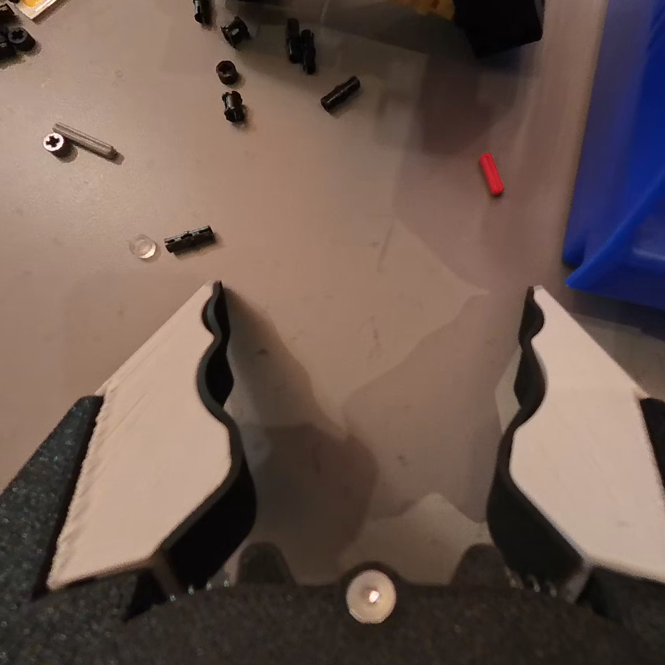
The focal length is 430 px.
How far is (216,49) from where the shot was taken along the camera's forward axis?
0.173 m

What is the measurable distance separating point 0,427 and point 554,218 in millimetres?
201

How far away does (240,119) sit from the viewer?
0.542 feet

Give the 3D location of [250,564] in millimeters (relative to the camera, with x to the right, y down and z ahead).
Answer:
(-11, 33, 64)

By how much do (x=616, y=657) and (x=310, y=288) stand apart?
12.5cm

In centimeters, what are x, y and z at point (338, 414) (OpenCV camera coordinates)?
(0.3, 2.7, 14.4)

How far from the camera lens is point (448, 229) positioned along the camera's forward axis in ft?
0.495

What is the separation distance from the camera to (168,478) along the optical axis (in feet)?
0.244

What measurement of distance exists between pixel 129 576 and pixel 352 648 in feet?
0.106

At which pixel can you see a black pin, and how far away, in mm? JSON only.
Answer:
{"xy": [189, 240], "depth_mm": 155}

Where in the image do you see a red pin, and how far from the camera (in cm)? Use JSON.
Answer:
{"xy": [491, 174], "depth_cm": 14.8}

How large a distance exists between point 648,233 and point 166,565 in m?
0.116

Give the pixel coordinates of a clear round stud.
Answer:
[143, 244]

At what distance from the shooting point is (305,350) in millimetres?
149

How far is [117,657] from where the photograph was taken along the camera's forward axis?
0.166 feet

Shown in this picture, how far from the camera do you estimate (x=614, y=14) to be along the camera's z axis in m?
0.145

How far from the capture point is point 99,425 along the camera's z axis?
0.281 ft
